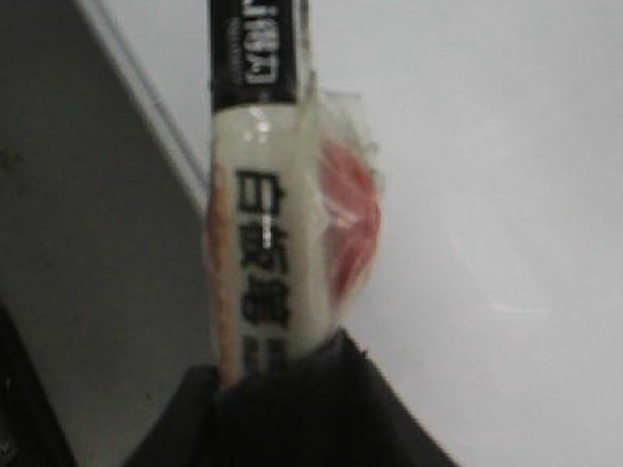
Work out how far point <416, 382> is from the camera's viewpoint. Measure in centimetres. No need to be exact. Around 35 centimetres.
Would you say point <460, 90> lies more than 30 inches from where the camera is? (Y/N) N.
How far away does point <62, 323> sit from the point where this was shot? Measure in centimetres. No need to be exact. Around 103 centimetres.
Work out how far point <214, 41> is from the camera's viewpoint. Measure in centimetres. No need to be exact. Around 11 centimetres.
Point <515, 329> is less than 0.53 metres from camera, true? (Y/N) Y.
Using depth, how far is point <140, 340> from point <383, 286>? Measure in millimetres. Around 749 millimetres.
